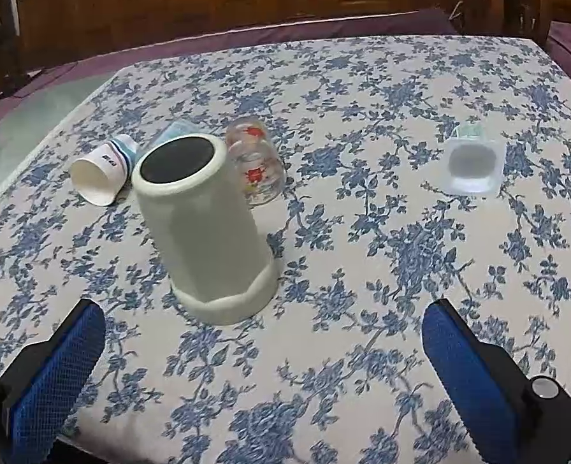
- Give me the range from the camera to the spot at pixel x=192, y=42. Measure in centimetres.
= 131.3
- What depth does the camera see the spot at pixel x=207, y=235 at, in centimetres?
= 25.6
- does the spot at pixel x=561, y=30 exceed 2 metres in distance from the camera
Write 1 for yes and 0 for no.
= 0
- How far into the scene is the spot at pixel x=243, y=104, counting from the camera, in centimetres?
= 59.6
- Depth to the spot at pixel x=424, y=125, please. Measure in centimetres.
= 47.1
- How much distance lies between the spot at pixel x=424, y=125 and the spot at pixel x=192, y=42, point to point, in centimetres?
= 114.4
